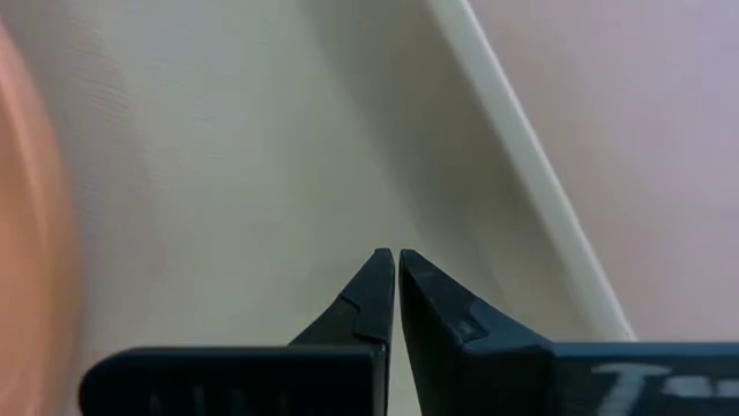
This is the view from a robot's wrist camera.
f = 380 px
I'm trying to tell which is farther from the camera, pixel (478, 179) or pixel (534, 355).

pixel (478, 179)

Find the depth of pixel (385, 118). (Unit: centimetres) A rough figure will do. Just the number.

13

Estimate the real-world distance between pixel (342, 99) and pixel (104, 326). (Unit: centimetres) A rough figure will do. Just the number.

12

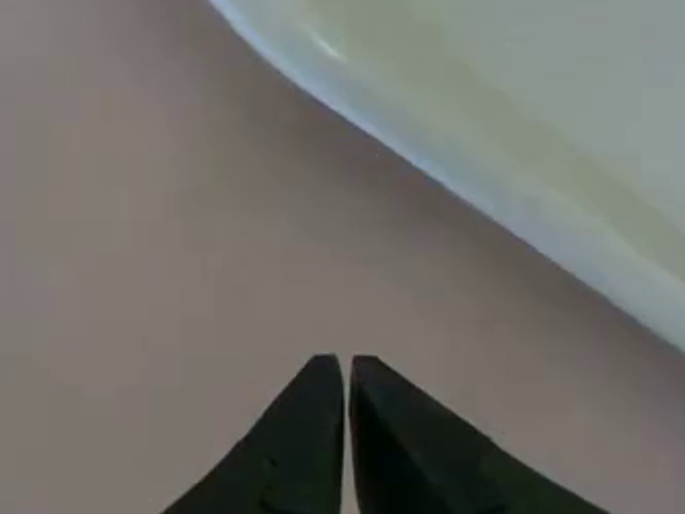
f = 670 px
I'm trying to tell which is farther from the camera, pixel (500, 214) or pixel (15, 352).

pixel (500, 214)

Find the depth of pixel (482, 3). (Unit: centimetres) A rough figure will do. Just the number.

15

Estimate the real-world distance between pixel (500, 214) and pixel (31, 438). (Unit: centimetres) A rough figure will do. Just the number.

13

